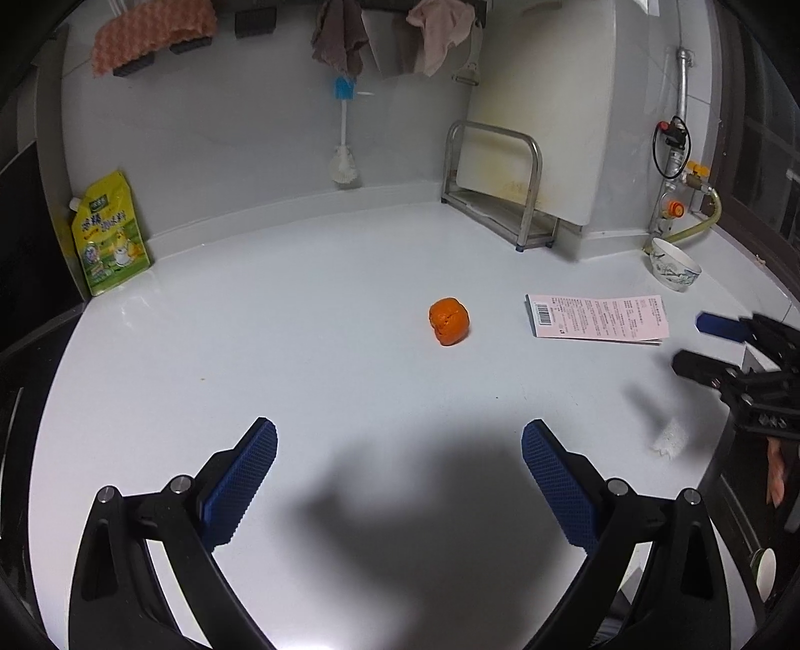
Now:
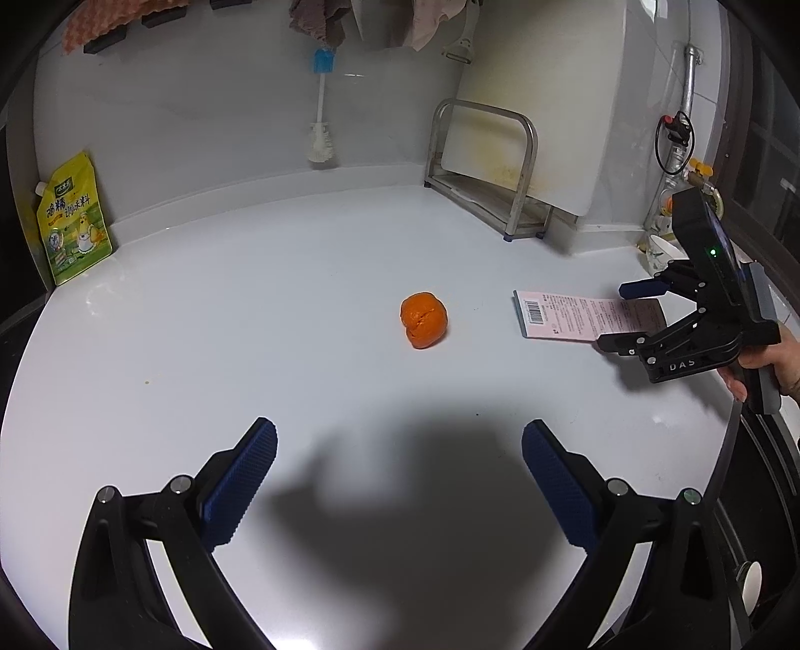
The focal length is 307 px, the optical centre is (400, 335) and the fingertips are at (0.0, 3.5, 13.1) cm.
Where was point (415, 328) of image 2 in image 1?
[442, 327]
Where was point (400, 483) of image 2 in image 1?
[418, 483]
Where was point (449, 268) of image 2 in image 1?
[468, 277]
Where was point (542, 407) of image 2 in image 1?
[549, 405]
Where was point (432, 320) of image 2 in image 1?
[456, 320]
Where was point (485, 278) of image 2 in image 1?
[500, 285]
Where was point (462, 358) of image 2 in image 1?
[481, 356]
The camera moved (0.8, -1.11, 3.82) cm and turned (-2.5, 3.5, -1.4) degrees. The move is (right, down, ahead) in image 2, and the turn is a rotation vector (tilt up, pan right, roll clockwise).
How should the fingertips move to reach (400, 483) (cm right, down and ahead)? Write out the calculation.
Same point in image 1: (418, 483)
Lens distortion: too large to triangulate
Estimated depth ≈ 15.3 cm
Right of the camera ≈ 0.0 cm
Down from the camera ≈ 8.0 cm
Offset = (right, down, depth) - fingertips = (0.0, 8.0, 15.3) - (0.0, 3.5, 13.1) = (0.0, 4.5, 2.2) cm
Between the fingers? no
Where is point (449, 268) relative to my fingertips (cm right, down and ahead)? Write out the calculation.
Same point in image 1: (468, 277)
Lens distortion: small
Without the rotation = (468, 277) rotated by (2.5, -3.5, 1.4) degrees = (451, 265)
Parallax in y = 265 - 268 = -3 px, too small to triangulate
Estimated depth ≈ 30.9 cm
Right of the camera ≈ 5.1 cm
Down from the camera ≈ -6.9 cm
Offset = (right, down, depth) - fingertips = (5.1, -6.9, 30.9) - (0.0, 3.5, 13.1) = (5.1, -10.4, 17.8) cm
Between the fingers? no
